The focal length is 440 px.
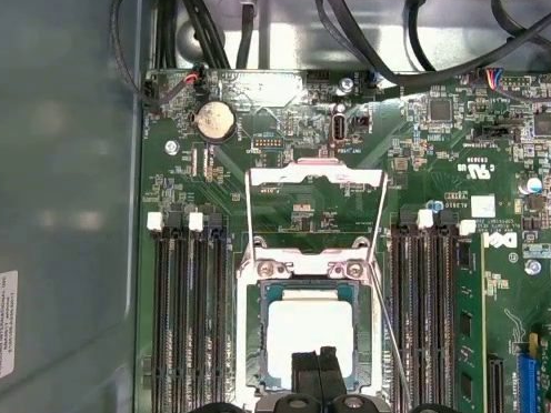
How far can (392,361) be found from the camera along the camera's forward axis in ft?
0.75

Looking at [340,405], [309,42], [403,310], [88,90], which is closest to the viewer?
[340,405]

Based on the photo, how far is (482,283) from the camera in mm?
201

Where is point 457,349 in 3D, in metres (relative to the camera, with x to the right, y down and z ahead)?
(0.093, 0.073, 0.224)

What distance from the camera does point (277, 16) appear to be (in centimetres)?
25.7

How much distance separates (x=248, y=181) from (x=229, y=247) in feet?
0.12

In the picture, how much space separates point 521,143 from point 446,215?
0.07 meters

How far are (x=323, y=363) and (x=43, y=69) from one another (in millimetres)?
135

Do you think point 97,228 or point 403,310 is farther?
point 403,310

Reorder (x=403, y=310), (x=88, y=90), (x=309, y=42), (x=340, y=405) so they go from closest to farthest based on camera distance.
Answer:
(x=340, y=405) < (x=88, y=90) < (x=403, y=310) < (x=309, y=42)

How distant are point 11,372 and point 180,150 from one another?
13.5cm

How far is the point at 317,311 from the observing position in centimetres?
22.5

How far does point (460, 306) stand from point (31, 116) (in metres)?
0.20

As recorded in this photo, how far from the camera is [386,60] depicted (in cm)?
25.4

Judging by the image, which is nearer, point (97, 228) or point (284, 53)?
point (97, 228)

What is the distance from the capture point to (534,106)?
237 mm

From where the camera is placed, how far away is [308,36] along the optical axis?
256 mm

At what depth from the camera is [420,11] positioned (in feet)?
0.83

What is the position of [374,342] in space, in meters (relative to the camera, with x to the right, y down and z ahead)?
(0.052, 0.071, 0.230)

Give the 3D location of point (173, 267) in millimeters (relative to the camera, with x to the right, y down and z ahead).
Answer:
(-54, 32, 236)

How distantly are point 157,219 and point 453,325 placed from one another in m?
0.16

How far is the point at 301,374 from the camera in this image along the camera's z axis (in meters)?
0.14

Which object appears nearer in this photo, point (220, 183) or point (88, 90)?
point (88, 90)
